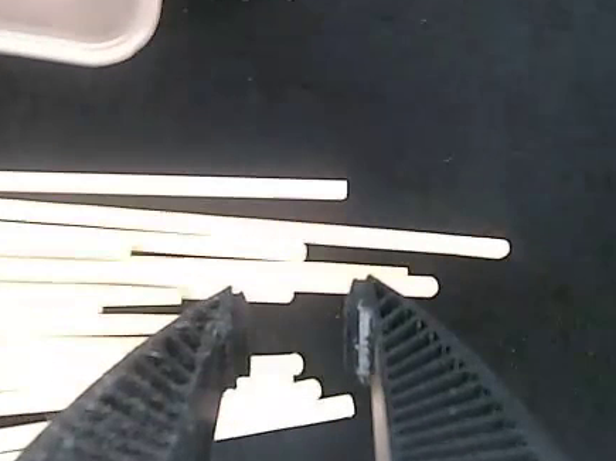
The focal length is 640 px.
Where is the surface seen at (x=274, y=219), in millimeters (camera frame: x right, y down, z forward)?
(-10, -3, 179)

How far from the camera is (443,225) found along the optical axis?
185 mm

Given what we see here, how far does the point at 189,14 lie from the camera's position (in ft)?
0.618

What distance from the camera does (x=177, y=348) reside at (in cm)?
11.4

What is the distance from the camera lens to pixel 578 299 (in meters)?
0.186

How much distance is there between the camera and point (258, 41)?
0.189 m

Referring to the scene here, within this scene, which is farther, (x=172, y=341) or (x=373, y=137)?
(x=373, y=137)

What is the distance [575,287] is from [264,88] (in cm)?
10.6

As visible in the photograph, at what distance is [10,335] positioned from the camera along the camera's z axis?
0.166 m

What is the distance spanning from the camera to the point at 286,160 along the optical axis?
0.603ft

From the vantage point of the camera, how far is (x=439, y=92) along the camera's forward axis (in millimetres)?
193

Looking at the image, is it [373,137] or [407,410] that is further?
[373,137]

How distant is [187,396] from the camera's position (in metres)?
0.103

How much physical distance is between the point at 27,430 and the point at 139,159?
0.076m

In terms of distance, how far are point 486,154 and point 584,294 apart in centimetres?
4.8

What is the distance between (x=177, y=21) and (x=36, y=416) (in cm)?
11.6

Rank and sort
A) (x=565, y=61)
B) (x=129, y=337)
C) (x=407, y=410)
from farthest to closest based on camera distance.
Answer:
(x=565, y=61) → (x=129, y=337) → (x=407, y=410)

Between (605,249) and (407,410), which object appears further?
(605,249)

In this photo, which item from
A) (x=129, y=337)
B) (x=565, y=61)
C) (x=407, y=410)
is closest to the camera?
(x=407, y=410)

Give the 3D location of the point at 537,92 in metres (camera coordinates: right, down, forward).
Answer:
(0.070, -0.042, 0.196)

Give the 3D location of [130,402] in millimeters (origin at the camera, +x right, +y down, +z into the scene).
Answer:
(-27, 27, 100)

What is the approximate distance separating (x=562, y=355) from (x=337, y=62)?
105 millimetres

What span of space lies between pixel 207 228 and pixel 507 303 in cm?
8.7
